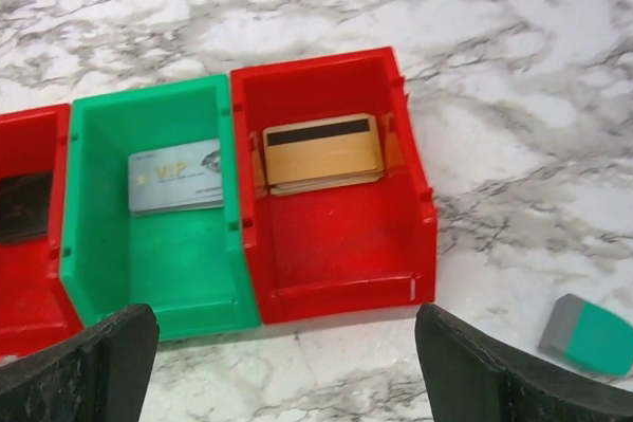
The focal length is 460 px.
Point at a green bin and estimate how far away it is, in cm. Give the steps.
Position in the image: (161, 259)
Endpoints: (133, 91), (165, 340)
Size in pixels = sqrt((165 - 133)^2 + (340 - 91)^2) = 251 px
Physical size ≈ 18.4 cm
Distance from the camera = focal length * physical size / size in pixels = 460 * 18.4 / 251 = 33.7 cm
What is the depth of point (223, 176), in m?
0.30
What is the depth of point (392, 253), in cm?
35.3
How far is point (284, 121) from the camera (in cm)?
37.8
